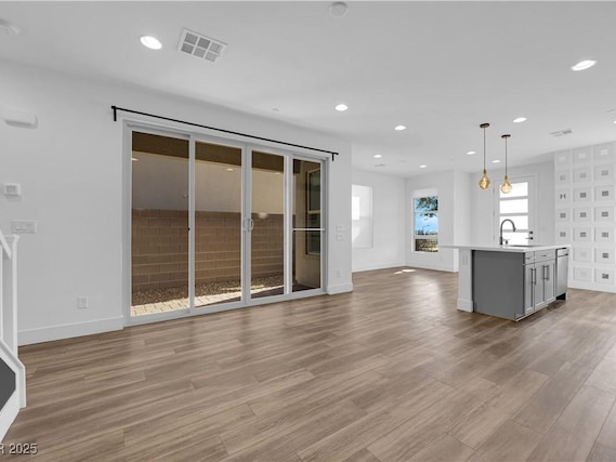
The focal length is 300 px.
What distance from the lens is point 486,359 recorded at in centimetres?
255

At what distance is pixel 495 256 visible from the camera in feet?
12.7

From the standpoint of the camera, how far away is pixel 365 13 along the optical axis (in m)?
2.24

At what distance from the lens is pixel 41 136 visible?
10.5ft

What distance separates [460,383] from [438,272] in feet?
20.8

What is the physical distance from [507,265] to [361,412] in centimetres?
303

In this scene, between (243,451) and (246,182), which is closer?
(243,451)

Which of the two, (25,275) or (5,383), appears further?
(25,275)

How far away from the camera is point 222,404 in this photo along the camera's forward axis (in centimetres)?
200

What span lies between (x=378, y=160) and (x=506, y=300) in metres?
4.37

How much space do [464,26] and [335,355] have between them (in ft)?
9.85

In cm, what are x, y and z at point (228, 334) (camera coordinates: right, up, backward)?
(-86, -114, -331)

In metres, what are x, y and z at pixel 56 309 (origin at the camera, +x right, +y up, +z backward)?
(-2.62, -0.83, -3.25)

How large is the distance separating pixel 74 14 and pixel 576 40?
4112 millimetres

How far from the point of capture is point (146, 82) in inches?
136

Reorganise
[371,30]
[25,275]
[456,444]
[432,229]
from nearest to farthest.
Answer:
1. [456,444]
2. [371,30]
3. [25,275]
4. [432,229]

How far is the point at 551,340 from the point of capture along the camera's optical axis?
2976 millimetres

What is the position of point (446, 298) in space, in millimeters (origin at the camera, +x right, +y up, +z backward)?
(2361, -1138, -4911)

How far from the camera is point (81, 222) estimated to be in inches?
133

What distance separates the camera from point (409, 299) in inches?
192

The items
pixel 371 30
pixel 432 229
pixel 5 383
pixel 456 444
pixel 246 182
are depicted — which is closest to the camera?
pixel 456 444

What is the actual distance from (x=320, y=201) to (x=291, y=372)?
3.36 m
